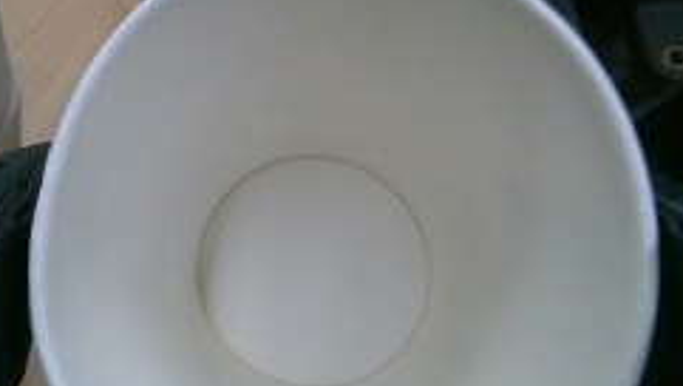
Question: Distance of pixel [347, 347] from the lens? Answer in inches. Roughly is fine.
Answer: about 4 inches

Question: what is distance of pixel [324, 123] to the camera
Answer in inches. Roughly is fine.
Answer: about 4 inches

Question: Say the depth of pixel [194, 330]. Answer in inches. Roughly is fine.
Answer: about 4 inches

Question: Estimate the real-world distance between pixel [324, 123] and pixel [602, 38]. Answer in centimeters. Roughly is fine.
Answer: about 6 centimeters

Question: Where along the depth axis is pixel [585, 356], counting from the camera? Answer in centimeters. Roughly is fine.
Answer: about 8 centimeters

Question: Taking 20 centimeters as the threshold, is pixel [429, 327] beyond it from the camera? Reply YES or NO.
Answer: NO

